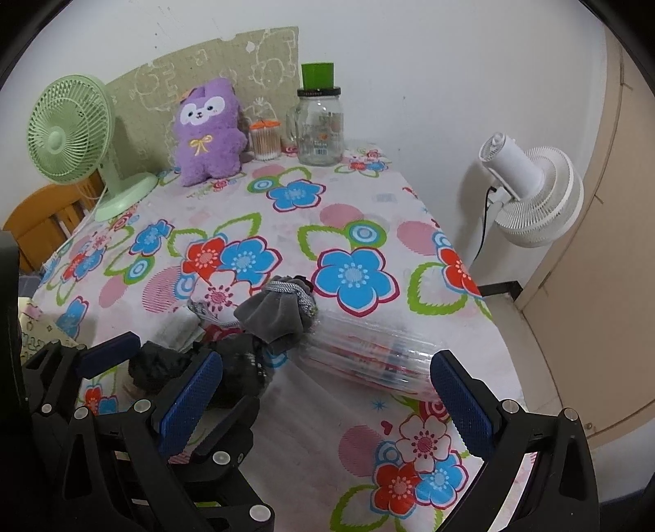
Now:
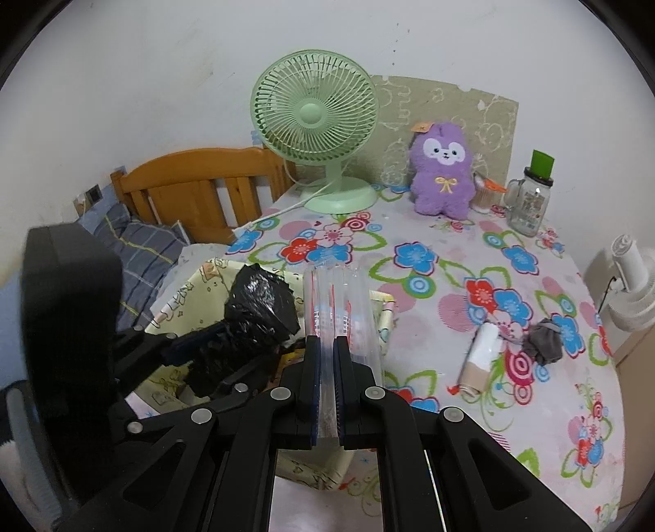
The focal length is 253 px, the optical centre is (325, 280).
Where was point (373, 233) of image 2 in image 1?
[128, 227]
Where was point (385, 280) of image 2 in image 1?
[113, 274]
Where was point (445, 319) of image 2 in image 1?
[146, 301]
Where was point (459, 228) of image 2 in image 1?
[222, 186]
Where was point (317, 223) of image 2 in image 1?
[95, 233]
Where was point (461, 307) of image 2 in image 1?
[170, 282]
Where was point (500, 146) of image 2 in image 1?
[283, 79]
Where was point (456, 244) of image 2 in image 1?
[204, 206]
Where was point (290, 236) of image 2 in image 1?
[74, 254]
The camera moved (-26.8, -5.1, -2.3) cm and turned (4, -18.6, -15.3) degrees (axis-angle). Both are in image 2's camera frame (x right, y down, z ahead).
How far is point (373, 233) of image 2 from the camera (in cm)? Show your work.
In image 1: (128, 227)
Lens distortion: too large to triangulate
Depth by eye ≈ 44.5 cm
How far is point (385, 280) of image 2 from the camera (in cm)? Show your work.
In image 1: (113, 274)
Lens distortion: too large to triangulate
Depth by eye ≈ 35.5 cm
